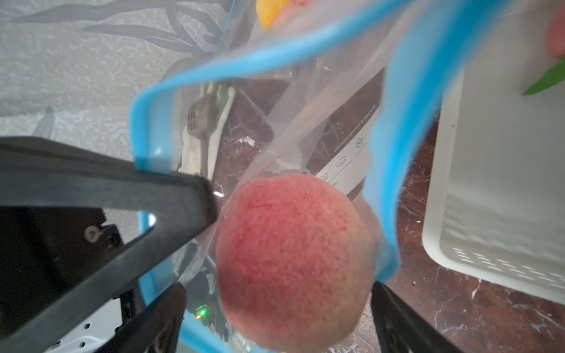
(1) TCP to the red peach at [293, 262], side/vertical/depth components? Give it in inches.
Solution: Right: 0.3 inches; up: 0.9 inches; back: 0.2 inches.
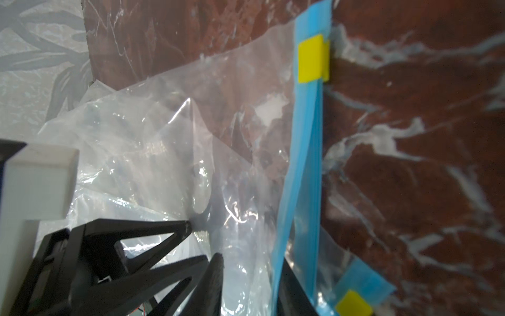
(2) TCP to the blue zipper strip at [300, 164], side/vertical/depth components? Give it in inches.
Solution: Right: 1.0 inches; up: 1.8 inches; forward: 0.6 inches.
